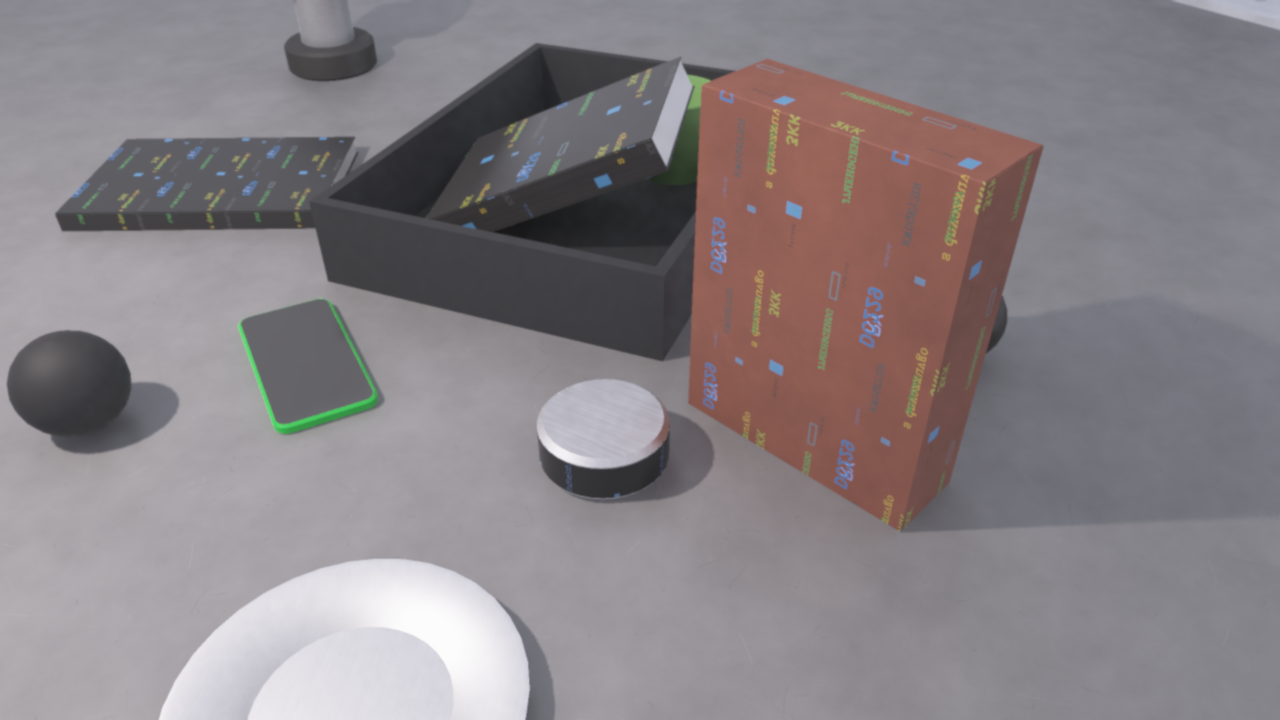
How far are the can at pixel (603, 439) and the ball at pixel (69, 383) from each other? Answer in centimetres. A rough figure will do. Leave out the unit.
34
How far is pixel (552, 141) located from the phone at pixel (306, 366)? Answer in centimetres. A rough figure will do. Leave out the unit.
29
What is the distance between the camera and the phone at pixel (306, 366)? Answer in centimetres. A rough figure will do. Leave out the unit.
68
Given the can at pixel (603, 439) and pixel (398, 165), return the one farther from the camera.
pixel (398, 165)
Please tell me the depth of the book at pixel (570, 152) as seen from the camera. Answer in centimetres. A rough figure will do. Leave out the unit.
77
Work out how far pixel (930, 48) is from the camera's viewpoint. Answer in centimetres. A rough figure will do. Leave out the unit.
125
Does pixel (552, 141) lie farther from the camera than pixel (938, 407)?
Yes.
